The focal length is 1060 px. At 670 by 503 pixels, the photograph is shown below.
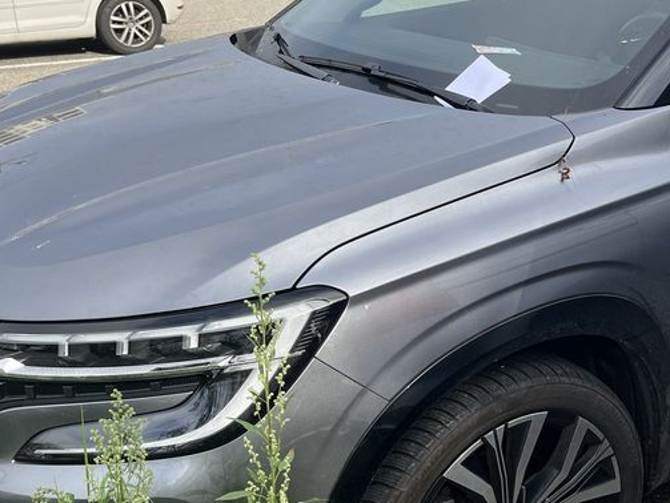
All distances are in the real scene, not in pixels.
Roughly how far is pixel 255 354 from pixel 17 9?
32.3 feet

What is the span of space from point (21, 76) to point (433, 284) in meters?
9.01

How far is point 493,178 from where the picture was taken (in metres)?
2.22

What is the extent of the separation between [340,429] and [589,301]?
2.09ft

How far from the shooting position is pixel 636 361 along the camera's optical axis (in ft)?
7.76

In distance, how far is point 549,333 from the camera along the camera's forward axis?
219cm

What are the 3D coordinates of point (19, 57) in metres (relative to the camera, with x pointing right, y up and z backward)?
(-3.28, 2.02, -11.60)

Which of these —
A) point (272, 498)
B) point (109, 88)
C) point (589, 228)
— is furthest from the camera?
point (109, 88)

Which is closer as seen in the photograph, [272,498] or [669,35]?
[272,498]

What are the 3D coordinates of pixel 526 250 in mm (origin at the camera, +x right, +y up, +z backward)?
(395, 1, -2162)

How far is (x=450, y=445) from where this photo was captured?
2.08m

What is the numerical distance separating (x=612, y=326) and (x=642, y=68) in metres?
0.67

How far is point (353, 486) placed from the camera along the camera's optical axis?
203 centimetres

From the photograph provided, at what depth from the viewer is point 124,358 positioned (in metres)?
1.98

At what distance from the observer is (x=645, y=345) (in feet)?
7.76

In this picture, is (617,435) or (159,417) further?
(617,435)

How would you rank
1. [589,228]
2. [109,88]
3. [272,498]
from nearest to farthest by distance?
1. [272,498]
2. [589,228]
3. [109,88]

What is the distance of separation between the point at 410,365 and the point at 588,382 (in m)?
0.49

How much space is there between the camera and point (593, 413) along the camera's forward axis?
2.29 meters

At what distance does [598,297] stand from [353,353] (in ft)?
1.98

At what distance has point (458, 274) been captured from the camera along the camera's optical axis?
2.08m

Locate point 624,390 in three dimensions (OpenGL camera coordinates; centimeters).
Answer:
(68, -33, -244)
